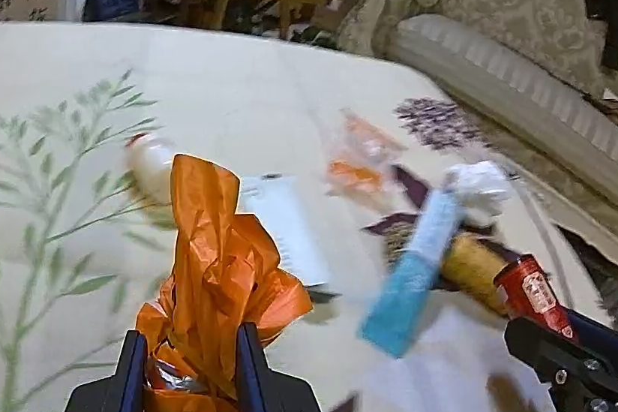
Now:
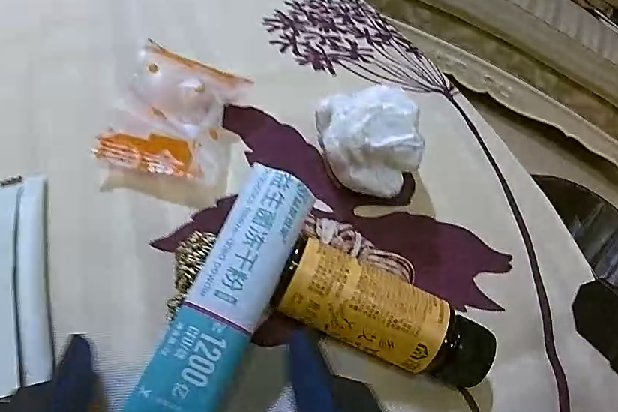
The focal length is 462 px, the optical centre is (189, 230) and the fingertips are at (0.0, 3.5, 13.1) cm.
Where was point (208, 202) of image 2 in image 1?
[389, 213]
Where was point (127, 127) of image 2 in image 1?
[347, 159]
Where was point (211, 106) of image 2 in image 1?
[385, 158]
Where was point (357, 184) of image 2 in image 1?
[468, 217]
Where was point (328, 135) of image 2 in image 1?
[455, 186]
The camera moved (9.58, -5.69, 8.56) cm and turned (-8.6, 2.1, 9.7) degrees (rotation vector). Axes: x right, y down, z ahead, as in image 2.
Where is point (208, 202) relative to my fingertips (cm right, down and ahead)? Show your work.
Match in image 1: (389, 213)
Lens distortion: too large to triangulate
Depth by eye ≈ 16.7 cm
Right of the camera = (x - centre x) * depth / focal length = (208 - 189) * 16.7 / 462 = 0.7 cm
Down from the camera = (y - centre y) * depth / focal length = (202 - 230) * 16.7 / 462 = -1.0 cm
Offset = (right, down, depth) - fingertips = (0.7, -1.0, 16.7) - (0.0, 3.5, 13.1) = (0.7, -4.5, 3.6) cm
If I closed now, would that point be between the fingertips? no
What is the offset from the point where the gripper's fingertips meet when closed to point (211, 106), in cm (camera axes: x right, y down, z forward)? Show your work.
Match in image 1: (385, 158)
Lens distortion: too large to triangulate
Depth by eye ≈ 18.2 cm
Right of the camera = (x - centre x) * depth / focal length = (211 - 189) * 18.2 / 462 = 0.9 cm
Down from the camera = (y - centre y) * depth / focal length = (106 - 230) * 18.2 / 462 = -4.9 cm
Offset = (right, down, depth) - fingertips = (0.9, -4.9, 18.2) - (0.0, 3.5, 13.1) = (0.9, -8.4, 5.1) cm
If I closed now, would that point be between the fingertips? no
